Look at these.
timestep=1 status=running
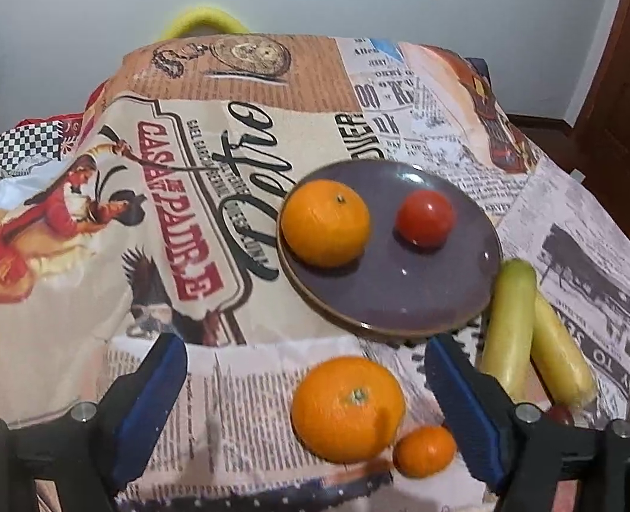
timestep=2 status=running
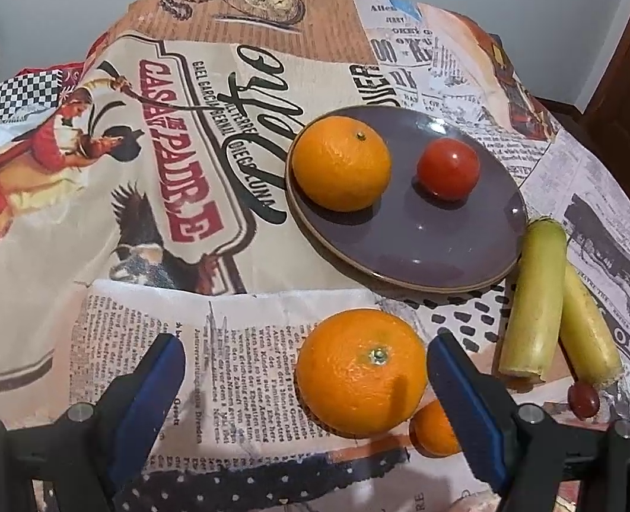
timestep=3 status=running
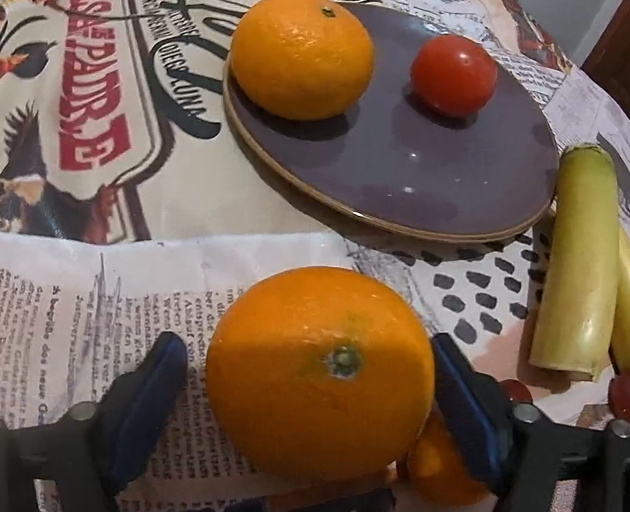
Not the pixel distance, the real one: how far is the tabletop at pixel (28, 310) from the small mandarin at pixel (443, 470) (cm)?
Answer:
15.0 cm.
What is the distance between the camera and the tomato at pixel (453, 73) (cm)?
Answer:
16.1 cm.
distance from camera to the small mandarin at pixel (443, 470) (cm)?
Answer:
8.7 cm.
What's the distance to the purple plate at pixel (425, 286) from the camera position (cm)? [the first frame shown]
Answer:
28.2 cm.
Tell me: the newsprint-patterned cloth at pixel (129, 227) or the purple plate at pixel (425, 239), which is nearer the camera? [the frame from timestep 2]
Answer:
The newsprint-patterned cloth.
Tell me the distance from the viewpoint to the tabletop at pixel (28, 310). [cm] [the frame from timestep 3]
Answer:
10.4 cm.
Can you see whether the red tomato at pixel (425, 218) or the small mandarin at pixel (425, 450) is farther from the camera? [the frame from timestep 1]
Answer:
The red tomato.
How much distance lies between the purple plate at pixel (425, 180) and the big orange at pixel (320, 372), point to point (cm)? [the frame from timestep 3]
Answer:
11.9 cm.
